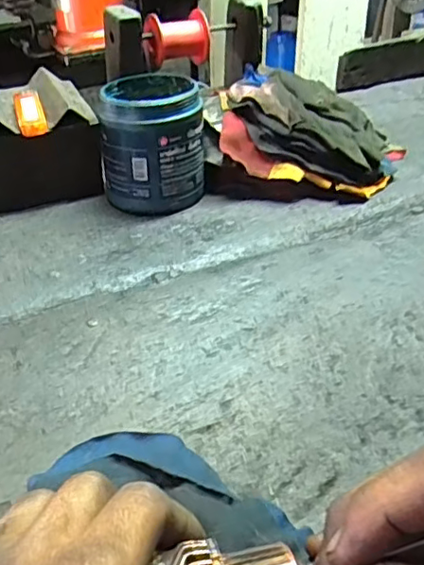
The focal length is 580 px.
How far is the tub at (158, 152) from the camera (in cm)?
52.9
